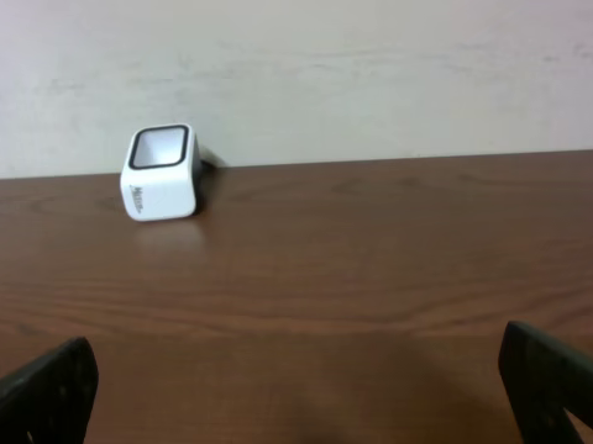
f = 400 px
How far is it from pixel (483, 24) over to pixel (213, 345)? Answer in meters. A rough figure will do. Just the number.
0.50

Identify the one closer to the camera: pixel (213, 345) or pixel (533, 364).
pixel (533, 364)

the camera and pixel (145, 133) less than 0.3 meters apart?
No.

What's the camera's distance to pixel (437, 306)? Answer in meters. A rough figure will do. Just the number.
0.34

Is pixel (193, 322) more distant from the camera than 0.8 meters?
No.

